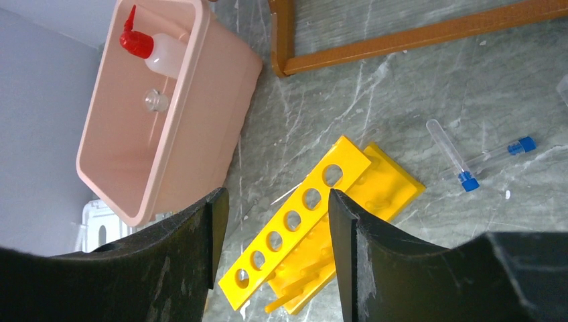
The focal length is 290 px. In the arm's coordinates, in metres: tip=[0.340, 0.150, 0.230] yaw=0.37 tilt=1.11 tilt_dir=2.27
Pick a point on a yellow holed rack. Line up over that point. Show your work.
Yellow holed rack: at (297, 271)
Spot straight below the gripper: (387, 198)
Offset right in the image: about -0.118 m
Offset up in the image: about -0.092 m
Image right, in the arm's axes = (cos(yaw), sin(yaw)) = (cos(0.37), sin(0.37)) = (0.932, 0.362)
Image up, in the arm's axes = (-sin(yaw), cos(yaw)) = (-0.362, 0.932)
Move = offset right * image right + offset up * image up = -0.118 * (0.932, 0.362) + (-0.092) * (-0.362, 0.932) = (-0.077, -0.128) m
Target = tip + move = (0.340, 0.150) + (-0.077, -0.128) = (0.263, 0.022) m
Distance to move = sqrt((-0.077)^2 + (-0.128)^2) = 0.149 m
Lined up to begin with (within 0.02 m)? 0.149 >= 0.02, so no
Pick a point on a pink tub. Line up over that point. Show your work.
Pink tub: at (162, 152)
Spot straight below the gripper: (387, 198)
Offset right in the image: about -0.217 m
Offset up in the image: about 0.053 m
Image right, in the arm's axes = (cos(yaw), sin(yaw)) = (cos(0.37), sin(0.37)) = (0.932, 0.362)
Image up, in the arm's axes = (-sin(yaw), cos(yaw)) = (-0.362, 0.932)
Move = offset right * image right + offset up * image up = -0.217 * (0.932, 0.362) + 0.053 * (-0.362, 0.932) = (-0.221, -0.029) m
Target = tip + move = (0.340, 0.150) + (-0.221, -0.029) = (0.119, 0.121) m
Distance to move = sqrt((-0.221)^2 + (-0.029)^2) = 0.223 m
Lined up to begin with (within 0.02 m)? 0.223 >= 0.02, so no
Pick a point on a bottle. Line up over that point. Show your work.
Bottle: at (160, 48)
Spot straight below the gripper: (387, 198)
Offset right in the image: about -0.284 m
Offset up in the image: about 0.215 m
Image right, in the arm's axes = (cos(yaw), sin(yaw)) = (cos(0.37), sin(0.37)) = (0.932, 0.362)
Image up, in the arm's axes = (-sin(yaw), cos(yaw)) = (-0.362, 0.932)
Move = offset right * image right + offset up * image up = -0.284 * (0.932, 0.362) + 0.215 * (-0.362, 0.932) = (-0.343, 0.098) m
Target = tip + move = (0.340, 0.150) + (-0.343, 0.098) = (-0.003, 0.248) m
Distance to move = sqrt((-0.343)^2 + 0.098^2) = 0.357 m
Lined up to begin with (within 0.02 m)? 0.357 >= 0.02, so no
